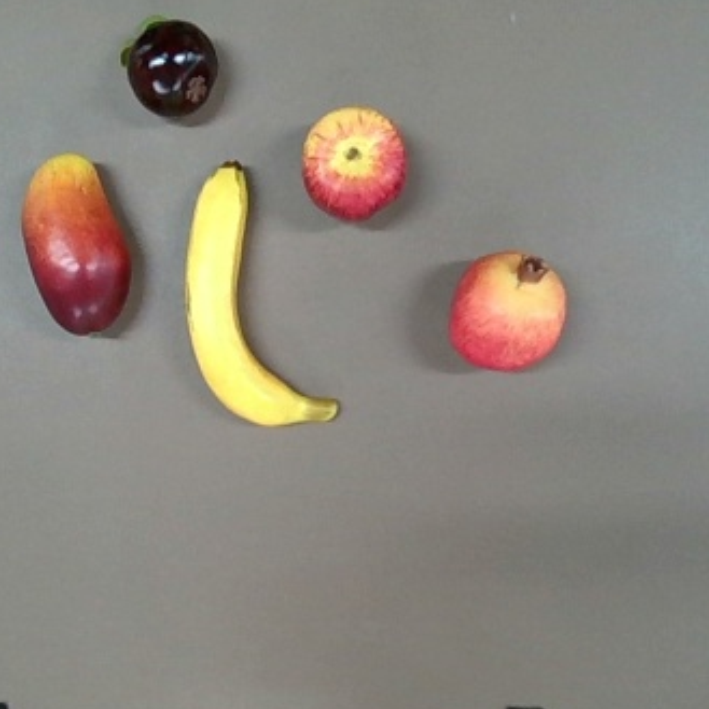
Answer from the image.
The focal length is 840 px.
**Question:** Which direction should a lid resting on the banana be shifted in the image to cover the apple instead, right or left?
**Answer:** right

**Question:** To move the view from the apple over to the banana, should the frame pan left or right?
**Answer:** left

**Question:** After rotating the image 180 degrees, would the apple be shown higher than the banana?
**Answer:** no

